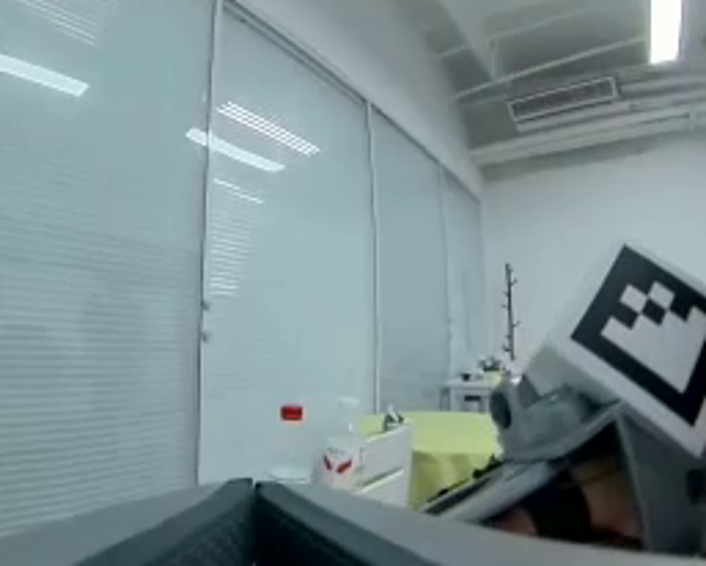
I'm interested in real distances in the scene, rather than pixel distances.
pixel column 278, row 174 to pixel column 454, row 92 straight line - 2.9 metres
depth of pixel column 56, row 366 - 0.8 metres
depth at pixel column 278, row 174 - 1.6 metres
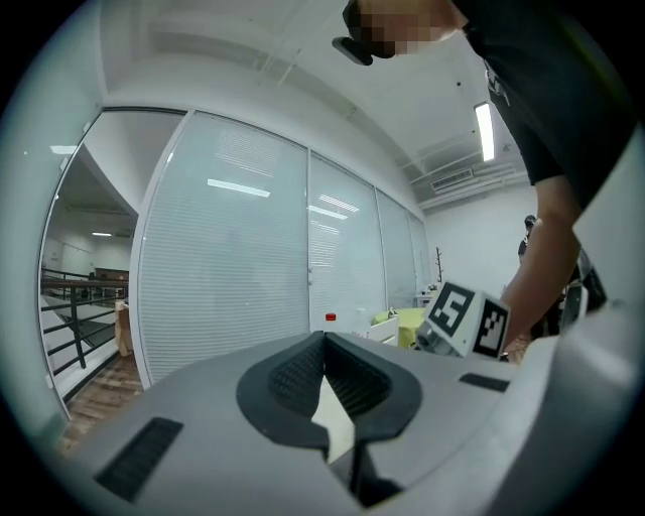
pixel column 403, row 186 to pixel column 344, row 182 straight line - 2.0 metres
depth of pixel column 344, row 182 - 1.6 metres
depth at pixel column 330, row 262 - 1.3 metres
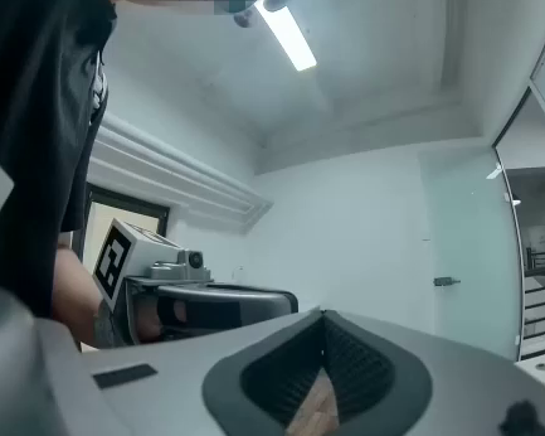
pixel column 422, row 274 to pixel column 448, row 76 straight line - 2.7 metres
depth of pixel column 301, row 88 - 2.3 metres
depth at pixel column 422, row 274 - 1.4 metres
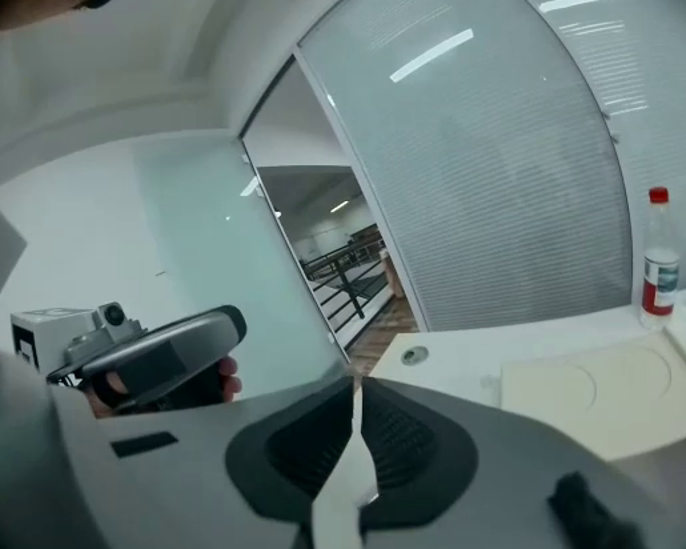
pixel column 251, row 291 to pixel column 320, row 125 straight line - 2.6 metres
depth of pixel column 265, row 168 - 2.0 metres
depth at pixel column 267, row 249 - 1.6 metres
